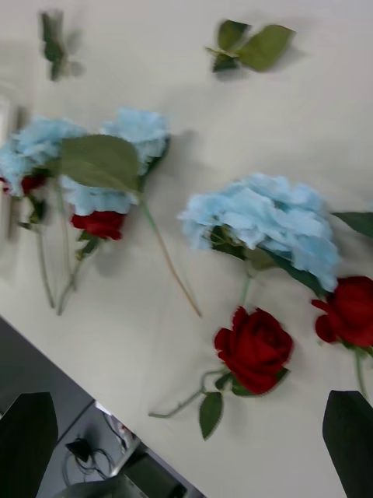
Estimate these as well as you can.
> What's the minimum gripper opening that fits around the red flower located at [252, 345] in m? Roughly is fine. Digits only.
0.08
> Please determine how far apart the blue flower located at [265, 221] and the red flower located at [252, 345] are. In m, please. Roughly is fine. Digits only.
0.13
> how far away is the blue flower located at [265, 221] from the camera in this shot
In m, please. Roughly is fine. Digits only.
0.28
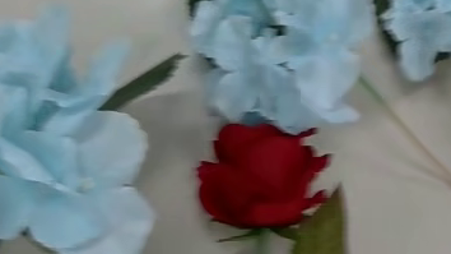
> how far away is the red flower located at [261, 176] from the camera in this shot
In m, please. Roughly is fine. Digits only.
0.28
